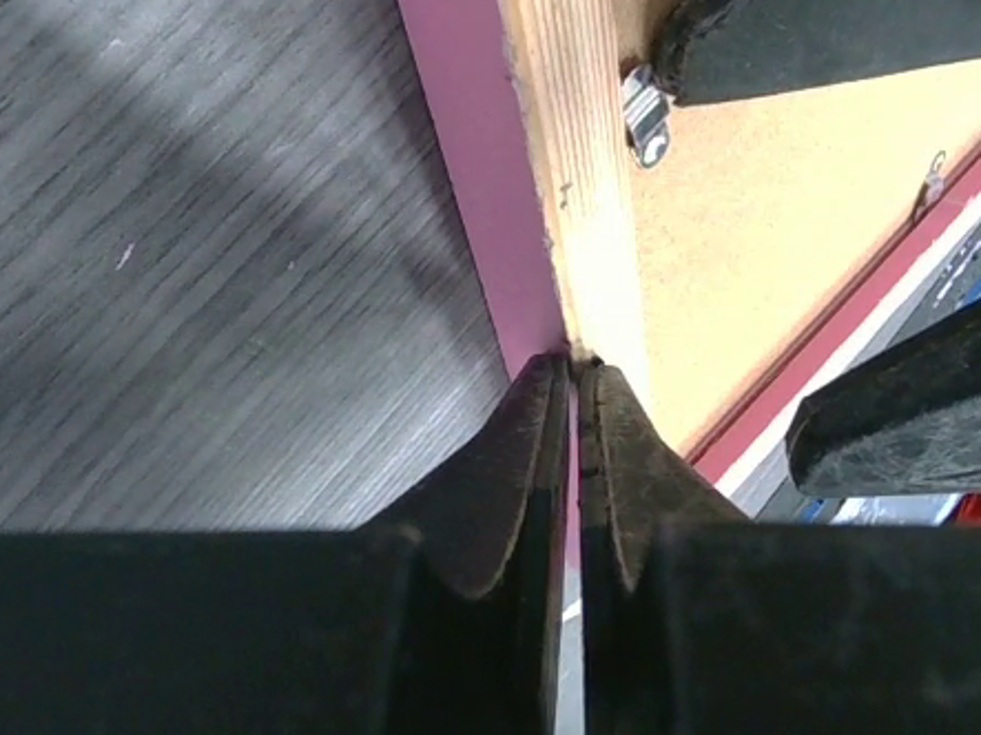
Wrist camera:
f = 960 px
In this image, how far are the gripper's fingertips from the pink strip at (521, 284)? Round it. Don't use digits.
two centimetres
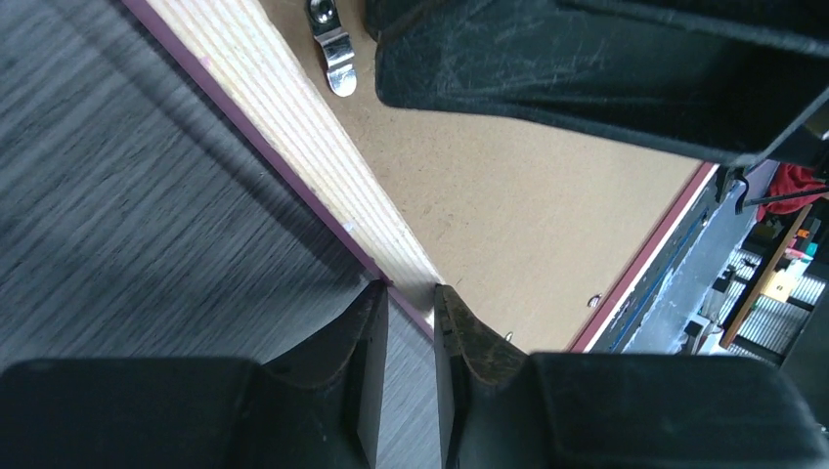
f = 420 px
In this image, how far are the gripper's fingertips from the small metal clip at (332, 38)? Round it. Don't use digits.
eight centimetres
